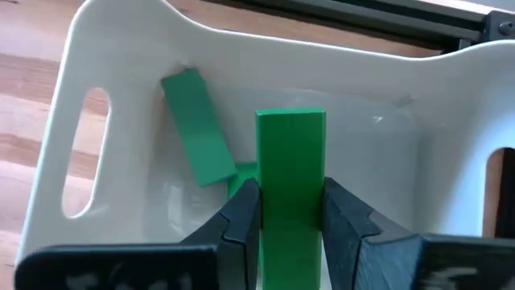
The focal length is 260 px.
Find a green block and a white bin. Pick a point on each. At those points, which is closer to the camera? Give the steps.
Green block: pixel (290, 129), depth ≈ 8.3 cm
White bin: pixel (421, 111), depth ≈ 17.2 cm
Comparison: 8.3 < 17.2
Closer to the camera: green block
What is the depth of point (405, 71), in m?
0.138
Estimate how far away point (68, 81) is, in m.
0.102
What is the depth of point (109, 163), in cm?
13.3
